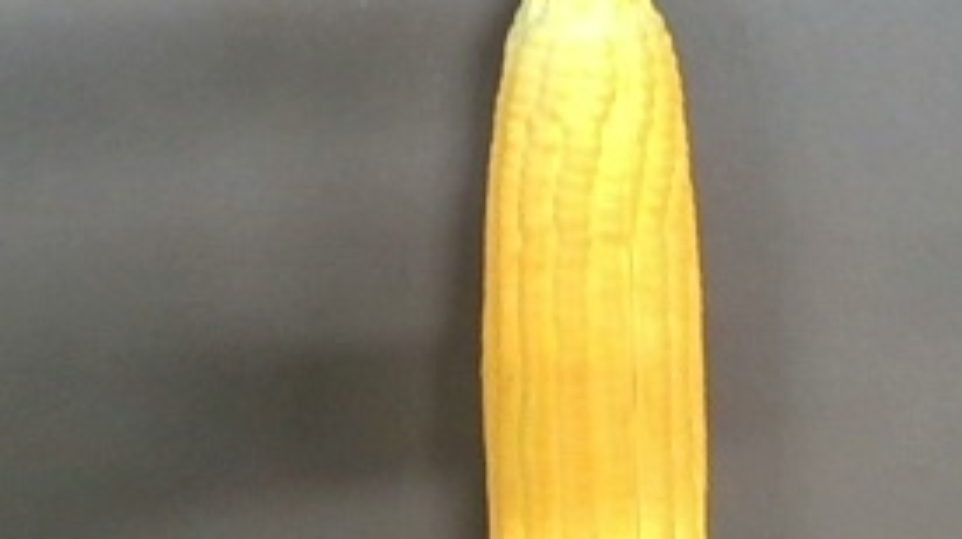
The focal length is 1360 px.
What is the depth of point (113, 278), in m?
0.314
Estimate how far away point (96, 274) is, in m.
0.314
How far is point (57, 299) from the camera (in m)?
0.315
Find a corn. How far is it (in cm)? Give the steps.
Position in the image: (596, 397)
Edges: (484, 344), (701, 344)
Span in the image = 701 − 484 = 217 px
Real span ≈ 4.5 cm
Distance from the camera = focal length × real span / span in the image = 1360 × 4.5 / 217 = 28.2 cm
